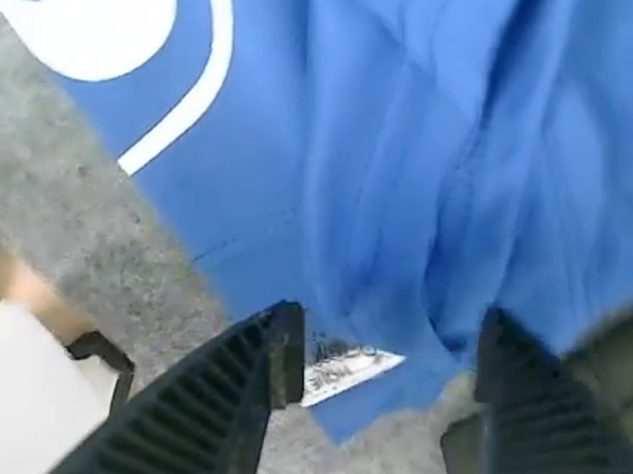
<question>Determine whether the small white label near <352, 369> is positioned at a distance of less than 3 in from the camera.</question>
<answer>No.</answer>
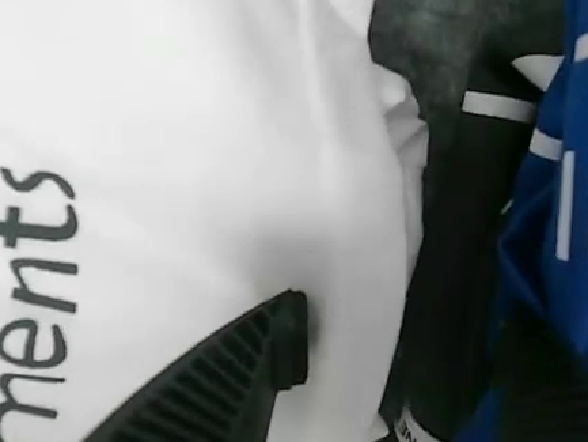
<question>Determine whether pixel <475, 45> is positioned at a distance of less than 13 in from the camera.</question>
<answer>Yes.</answer>
